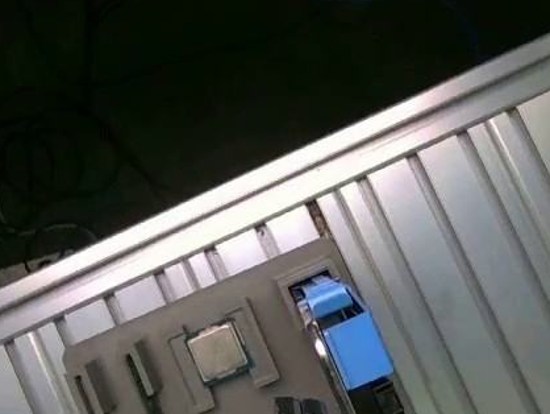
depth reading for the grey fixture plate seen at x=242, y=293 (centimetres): 36.1
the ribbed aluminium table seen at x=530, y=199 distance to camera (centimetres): 37.5
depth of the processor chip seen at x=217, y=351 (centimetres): 34.6
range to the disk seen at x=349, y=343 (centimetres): 20.9
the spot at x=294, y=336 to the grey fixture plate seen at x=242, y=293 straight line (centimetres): 4.6
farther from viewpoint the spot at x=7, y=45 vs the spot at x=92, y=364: spot at x=7, y=45
